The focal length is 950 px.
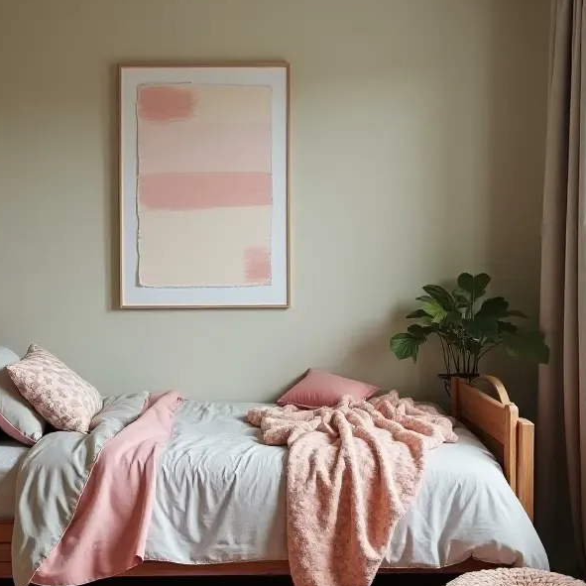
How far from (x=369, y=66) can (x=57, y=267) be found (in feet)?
5.42

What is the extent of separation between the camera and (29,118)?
166 inches

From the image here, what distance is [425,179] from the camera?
429cm

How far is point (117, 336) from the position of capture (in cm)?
424

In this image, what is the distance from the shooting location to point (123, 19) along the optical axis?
425 cm

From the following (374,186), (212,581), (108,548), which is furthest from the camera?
(374,186)

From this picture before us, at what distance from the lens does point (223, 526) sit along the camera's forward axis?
3109mm

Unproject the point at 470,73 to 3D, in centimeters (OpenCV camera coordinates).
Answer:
(79, -97, 430)

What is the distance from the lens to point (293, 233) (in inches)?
168

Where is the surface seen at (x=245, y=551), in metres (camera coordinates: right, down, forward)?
(-0.16, 0.86, 3.10)

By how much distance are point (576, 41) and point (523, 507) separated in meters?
1.80

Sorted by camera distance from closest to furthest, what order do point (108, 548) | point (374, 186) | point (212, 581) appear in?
point (108, 548), point (212, 581), point (374, 186)

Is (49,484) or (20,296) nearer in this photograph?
(49,484)

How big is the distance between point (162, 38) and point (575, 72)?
1.77m

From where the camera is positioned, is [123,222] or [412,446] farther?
[123,222]

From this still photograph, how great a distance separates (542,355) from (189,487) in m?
1.49

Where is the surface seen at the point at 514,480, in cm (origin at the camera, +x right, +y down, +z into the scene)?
(77, 65, 328)

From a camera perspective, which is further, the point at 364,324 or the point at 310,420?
the point at 364,324

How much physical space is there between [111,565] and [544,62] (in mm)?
2855

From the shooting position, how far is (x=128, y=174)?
4203mm

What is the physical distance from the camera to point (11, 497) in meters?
3.16

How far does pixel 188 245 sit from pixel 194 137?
476 millimetres

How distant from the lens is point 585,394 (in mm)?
3539
